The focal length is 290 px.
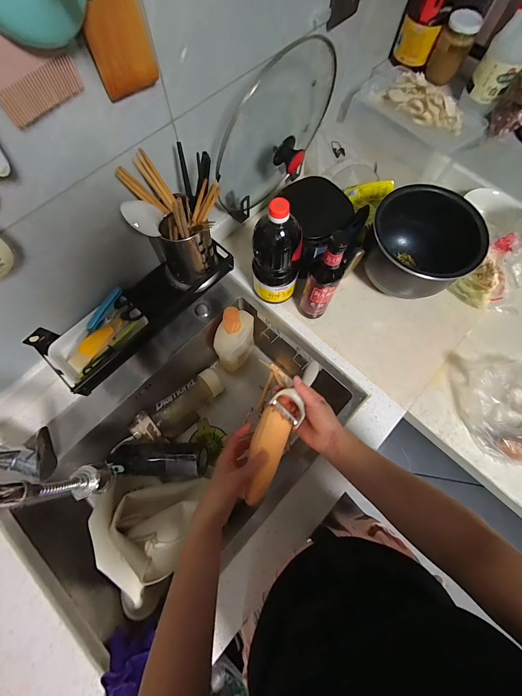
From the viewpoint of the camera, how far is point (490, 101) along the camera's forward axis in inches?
25.47

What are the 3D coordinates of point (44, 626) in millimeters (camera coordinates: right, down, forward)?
(-357, 460, 479)

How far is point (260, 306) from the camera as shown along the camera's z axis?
0.694 metres

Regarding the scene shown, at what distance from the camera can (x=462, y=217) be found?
59.0 centimetres

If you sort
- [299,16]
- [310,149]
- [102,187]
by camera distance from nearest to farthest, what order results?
[102,187], [299,16], [310,149]

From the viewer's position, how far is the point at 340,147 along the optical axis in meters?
0.698

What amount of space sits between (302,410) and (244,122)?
0.562 m

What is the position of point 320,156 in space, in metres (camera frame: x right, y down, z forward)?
(0.148, -0.472, 0.713)

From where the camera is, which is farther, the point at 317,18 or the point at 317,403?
the point at 317,18

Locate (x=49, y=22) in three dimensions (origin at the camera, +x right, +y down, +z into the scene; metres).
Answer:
(-0.184, -0.283, 0.252)

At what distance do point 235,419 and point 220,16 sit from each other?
795 mm

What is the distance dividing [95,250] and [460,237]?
710 mm

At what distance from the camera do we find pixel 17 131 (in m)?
0.322

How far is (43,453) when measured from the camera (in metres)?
0.503

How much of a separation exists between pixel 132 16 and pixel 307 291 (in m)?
0.440

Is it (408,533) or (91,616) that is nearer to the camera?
(408,533)

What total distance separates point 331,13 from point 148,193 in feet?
1.550

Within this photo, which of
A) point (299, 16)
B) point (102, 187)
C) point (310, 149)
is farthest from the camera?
point (310, 149)

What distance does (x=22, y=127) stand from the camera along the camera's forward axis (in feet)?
1.055

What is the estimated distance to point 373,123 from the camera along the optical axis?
81.5cm

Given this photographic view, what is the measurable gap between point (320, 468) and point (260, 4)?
78.9 centimetres

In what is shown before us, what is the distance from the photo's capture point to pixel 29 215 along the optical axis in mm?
389
